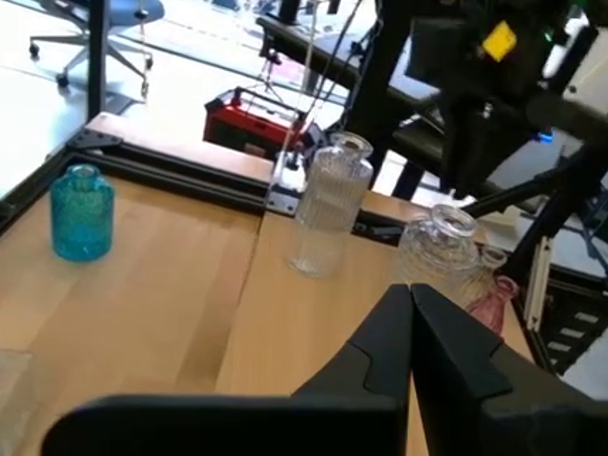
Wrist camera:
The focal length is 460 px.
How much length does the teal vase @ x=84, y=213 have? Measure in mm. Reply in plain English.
Along its longest axis, the teal vase @ x=84, y=213 measures 115 mm.
